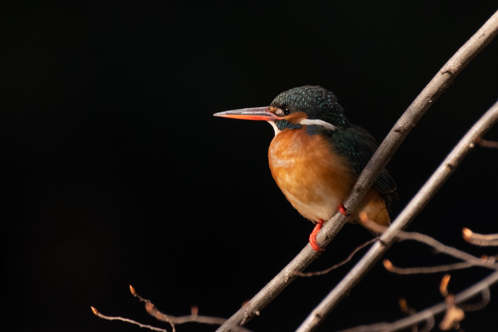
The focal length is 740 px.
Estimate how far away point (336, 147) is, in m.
0.364
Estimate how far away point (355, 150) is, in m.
0.369
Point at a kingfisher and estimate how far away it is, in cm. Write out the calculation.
Position in the image: (319, 157)
Edge pixels: (275, 99), (381, 224)
Span in the image = sqrt((381 - 275)^2 + (224 - 99)^2) = 164 px
Actual span: about 8.3 cm
Depth = focal length * actual span / span in the image = 740 * 8.3 / 164 = 37.5 cm
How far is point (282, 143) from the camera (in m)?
0.376
